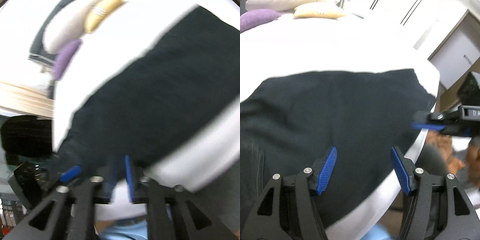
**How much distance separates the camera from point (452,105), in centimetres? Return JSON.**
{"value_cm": 151.3}

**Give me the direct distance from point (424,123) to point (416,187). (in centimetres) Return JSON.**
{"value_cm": 13.5}

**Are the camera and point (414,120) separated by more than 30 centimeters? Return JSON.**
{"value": false}

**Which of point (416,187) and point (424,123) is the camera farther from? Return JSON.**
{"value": "point (424,123)"}

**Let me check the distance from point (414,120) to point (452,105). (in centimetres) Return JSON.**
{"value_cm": 203.6}

